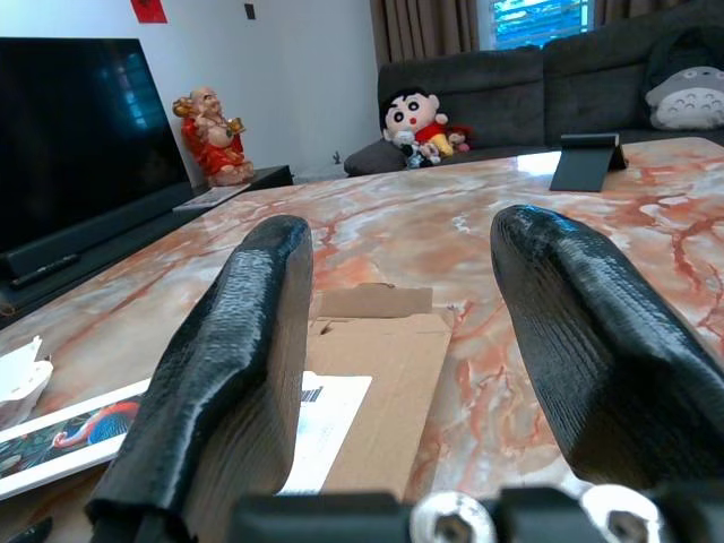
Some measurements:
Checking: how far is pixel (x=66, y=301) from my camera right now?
24.3 inches
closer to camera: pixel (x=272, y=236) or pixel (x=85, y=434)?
pixel (x=272, y=236)
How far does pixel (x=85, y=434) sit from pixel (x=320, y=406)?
5.5 inches
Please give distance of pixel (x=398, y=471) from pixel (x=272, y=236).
7.2 inches
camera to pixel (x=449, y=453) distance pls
9.8 inches
